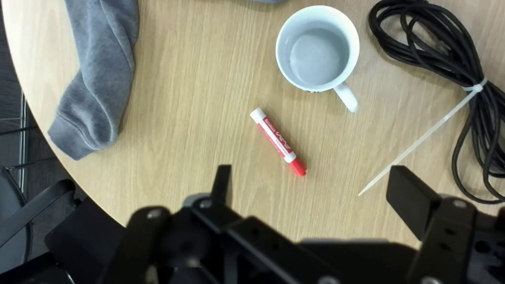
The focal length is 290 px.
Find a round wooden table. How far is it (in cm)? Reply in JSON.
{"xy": [197, 99], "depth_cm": 46.0}
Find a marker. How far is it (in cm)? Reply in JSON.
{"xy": [278, 142], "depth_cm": 42.3}
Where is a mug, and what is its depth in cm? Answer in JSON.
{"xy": [316, 49], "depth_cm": 40.3}
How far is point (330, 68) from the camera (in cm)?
40.3
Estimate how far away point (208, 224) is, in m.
0.10
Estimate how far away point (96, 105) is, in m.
0.47
